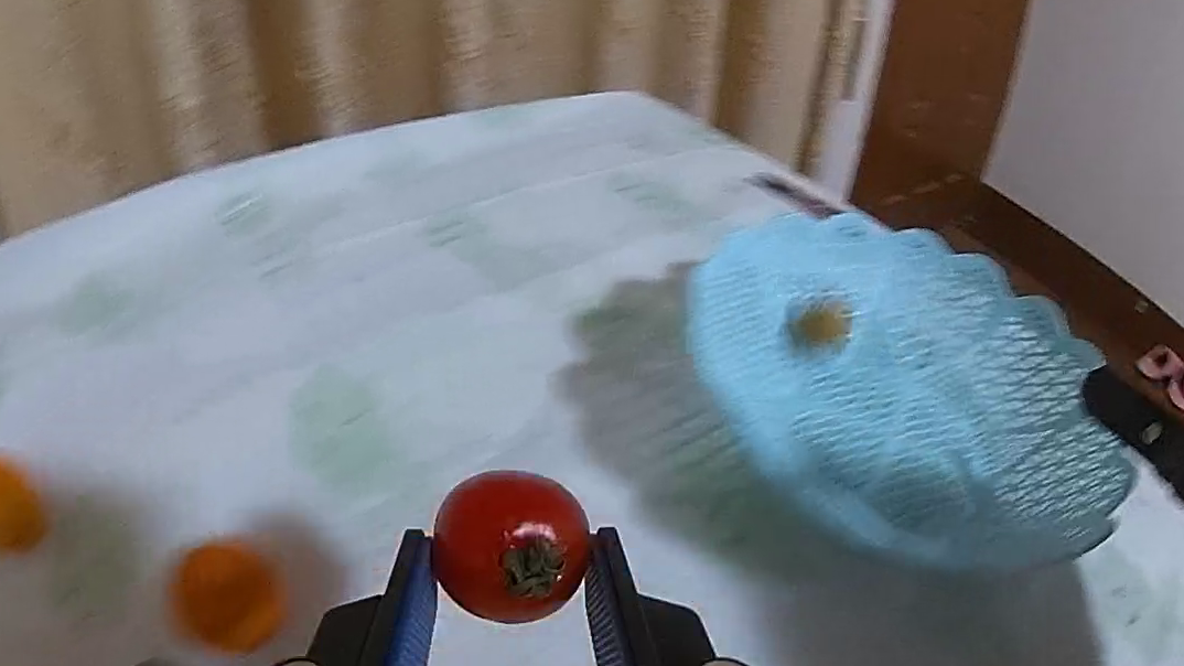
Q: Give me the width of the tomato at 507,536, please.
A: ~2.8 cm
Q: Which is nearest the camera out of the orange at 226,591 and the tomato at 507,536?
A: The tomato
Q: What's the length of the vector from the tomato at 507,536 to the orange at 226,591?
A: ~12.2 cm
